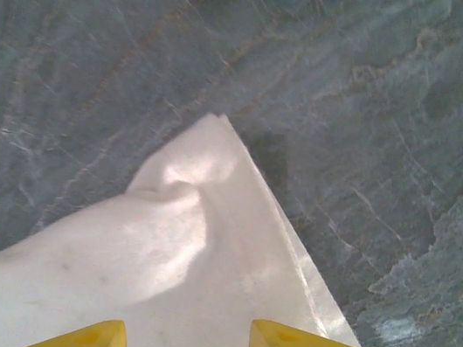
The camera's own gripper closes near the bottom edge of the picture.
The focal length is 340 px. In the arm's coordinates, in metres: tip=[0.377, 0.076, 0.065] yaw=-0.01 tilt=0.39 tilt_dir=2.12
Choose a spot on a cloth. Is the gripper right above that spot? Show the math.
Cloth: pixel (196, 253)
Going straight down, the gripper lands at: (213, 278)
Error right in the picture: about -0.007 m
Error up in the picture: about 0.011 m
Picture right, in the arm's axes = (cos(yaw), sin(yaw)) = (cos(-0.01), sin(-0.01)) = (1.000, -0.010)
Picture up, in the arm's axes = (-sin(yaw), cos(yaw)) = (0.010, 1.000)
Move = error right * picture right + error up * picture up = -0.007 * (1.000, -0.010) + 0.011 * (0.010, 1.000) = (-0.007, 0.011) m
Target = tip + move = (0.377, 0.076) + (-0.007, 0.011) = (0.370, 0.087) m
Distance to move = sqrt((-0.007)^2 + 0.011^2) = 0.013 m
Lined up (within 0.02 m)? 0.013 < 0.02, so yes
